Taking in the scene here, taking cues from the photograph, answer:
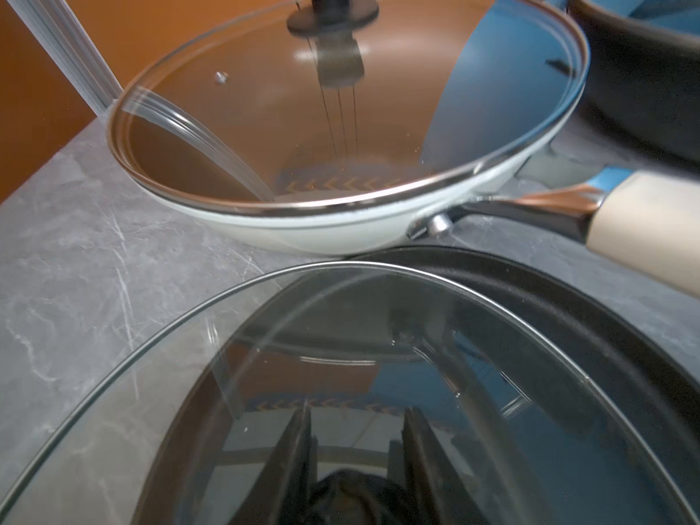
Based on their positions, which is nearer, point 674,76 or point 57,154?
point 674,76

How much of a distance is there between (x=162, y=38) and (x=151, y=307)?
1.407 ft

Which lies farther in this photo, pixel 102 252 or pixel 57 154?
pixel 57 154

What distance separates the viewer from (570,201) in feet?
0.340

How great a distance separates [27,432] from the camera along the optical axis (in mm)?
180

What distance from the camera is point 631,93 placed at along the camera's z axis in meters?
0.194

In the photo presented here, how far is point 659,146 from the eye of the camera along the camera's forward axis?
0.692ft

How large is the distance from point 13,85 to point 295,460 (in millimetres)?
582

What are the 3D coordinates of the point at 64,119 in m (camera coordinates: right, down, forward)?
(-0.422, -0.199, 0.444)

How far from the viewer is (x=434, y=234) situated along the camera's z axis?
0.455ft

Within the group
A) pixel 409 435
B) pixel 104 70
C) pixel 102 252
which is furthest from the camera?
pixel 104 70

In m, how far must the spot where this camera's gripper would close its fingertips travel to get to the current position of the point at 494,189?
0.112

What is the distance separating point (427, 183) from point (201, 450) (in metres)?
0.162

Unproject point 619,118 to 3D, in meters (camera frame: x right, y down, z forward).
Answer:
(0.210, -0.104, 0.218)

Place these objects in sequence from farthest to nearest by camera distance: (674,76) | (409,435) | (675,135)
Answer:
1. (675,135)
2. (674,76)
3. (409,435)

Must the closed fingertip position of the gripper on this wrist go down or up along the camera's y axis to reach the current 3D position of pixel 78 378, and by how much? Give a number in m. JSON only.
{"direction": "down", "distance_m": 0.021}

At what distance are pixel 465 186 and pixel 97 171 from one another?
16.32 inches

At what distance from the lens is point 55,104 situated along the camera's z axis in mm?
433

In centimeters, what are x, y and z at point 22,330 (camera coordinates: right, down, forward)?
(-24.1, 4.7, 22.5)

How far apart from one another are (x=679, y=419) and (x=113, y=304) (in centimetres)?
34.1

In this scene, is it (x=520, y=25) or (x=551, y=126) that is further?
(x=520, y=25)

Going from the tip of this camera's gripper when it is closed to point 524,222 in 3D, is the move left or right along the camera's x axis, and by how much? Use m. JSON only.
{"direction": "right", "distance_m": 0.070}

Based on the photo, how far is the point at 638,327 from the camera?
159mm

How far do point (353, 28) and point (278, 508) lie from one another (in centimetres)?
21.9

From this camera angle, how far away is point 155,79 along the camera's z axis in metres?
0.237

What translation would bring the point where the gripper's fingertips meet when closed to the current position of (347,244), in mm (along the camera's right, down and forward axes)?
(-4, -57, 46)

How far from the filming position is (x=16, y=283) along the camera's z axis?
0.842ft
